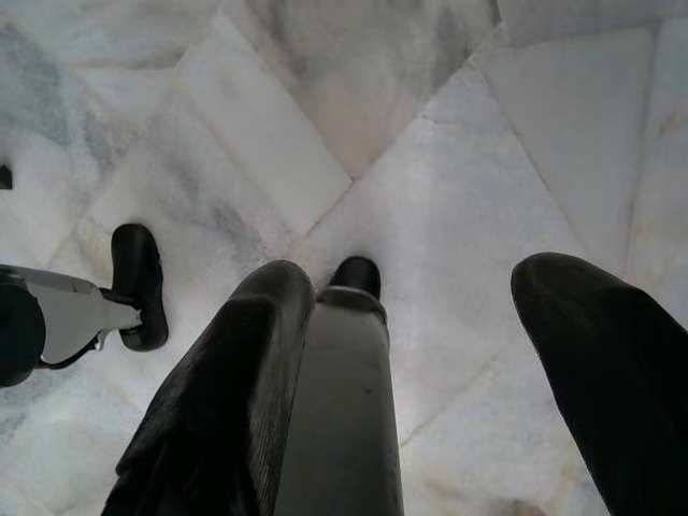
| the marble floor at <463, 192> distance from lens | 60 cm |
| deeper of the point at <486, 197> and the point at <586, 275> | the point at <486, 197> |
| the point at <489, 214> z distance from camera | 60 cm |
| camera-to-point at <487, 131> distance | 59 cm |
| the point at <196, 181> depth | 63 cm |
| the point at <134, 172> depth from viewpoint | 64 cm |
